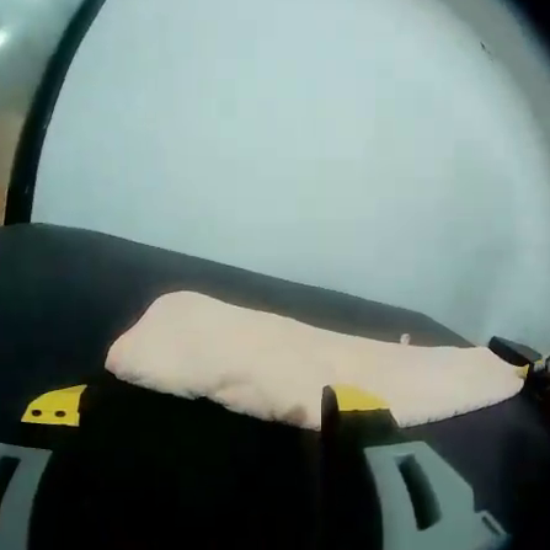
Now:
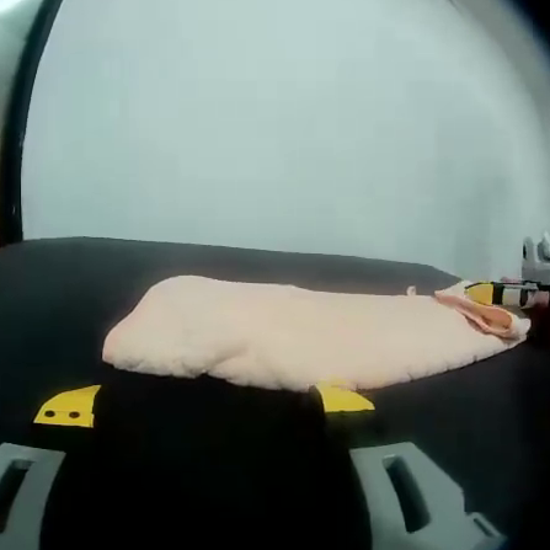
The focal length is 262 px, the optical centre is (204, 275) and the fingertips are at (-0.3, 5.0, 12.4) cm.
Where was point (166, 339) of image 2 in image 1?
[169, 357]
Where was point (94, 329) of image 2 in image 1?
[95, 332]
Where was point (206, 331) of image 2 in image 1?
[212, 356]
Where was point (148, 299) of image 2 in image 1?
[153, 311]
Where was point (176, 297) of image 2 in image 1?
[181, 313]
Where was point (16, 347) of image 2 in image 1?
[15, 338]
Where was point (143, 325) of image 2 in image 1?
[148, 338]
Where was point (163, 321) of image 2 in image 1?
[170, 339]
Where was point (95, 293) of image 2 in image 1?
[98, 294]
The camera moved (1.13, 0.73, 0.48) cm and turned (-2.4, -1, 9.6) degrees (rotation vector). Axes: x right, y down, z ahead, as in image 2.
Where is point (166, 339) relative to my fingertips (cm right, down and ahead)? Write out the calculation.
In image 1: (169, 357)
Lens distortion: small
Without the rotation = (169, 357) rotated by (2.4, 1, -9.6) degrees = (187, 349)
Shift in x = 187 - 166 = 21 px
Pixels from centre = 187 - 204 = -17 px
Depth = (focal length * move right - pixels from centre * move ahead) / shift = (262 * 1.13 - (-17) * 0.48) / 21 = (296.06 - (-8.16)) / 21 = 304.22 / 21 = 14.5 cm
Right of the camera ≈ -2.2 cm
Down from the camera ≈ 3.7 cm
Offset = (right, down, depth) - fingertips = (-2.2, 3.7, 14.5) - (-0.3, 5.0, 12.4) = (-1.9, -1.3, 2.1) cm
Between the fingers? no
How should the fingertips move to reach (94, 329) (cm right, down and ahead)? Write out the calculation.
In image 1: (95, 332)
Lens distortion: too large to triangulate
Depth by eye ≈ 15.5 cm
Right of the camera ≈ -7.1 cm
Down from the camera ≈ 3.5 cm
Offset = (right, down, depth) - fingertips = (-7.1, 3.5, 15.5) - (-0.3, 5.0, 12.4) = (-6.8, -1.5, 3.1) cm
Between the fingers? no
